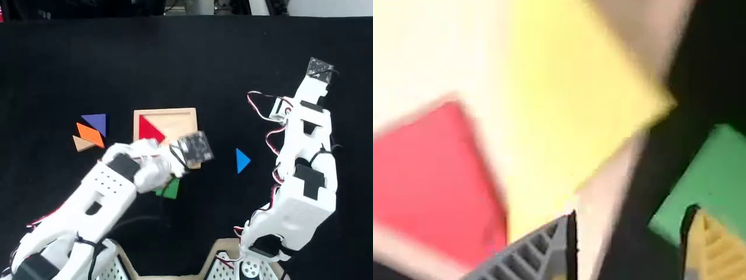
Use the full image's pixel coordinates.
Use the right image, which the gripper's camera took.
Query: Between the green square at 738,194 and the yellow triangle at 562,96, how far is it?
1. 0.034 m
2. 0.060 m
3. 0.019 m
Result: 2.
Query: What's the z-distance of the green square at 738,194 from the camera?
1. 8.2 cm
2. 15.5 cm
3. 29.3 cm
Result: 2.
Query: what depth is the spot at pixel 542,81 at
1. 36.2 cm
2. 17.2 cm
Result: 2.
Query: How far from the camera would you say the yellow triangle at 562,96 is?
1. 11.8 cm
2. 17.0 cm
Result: 2.
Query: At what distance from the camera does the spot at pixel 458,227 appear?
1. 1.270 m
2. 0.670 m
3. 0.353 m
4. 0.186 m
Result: 4.
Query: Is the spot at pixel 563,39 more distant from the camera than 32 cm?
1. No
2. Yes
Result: 1.
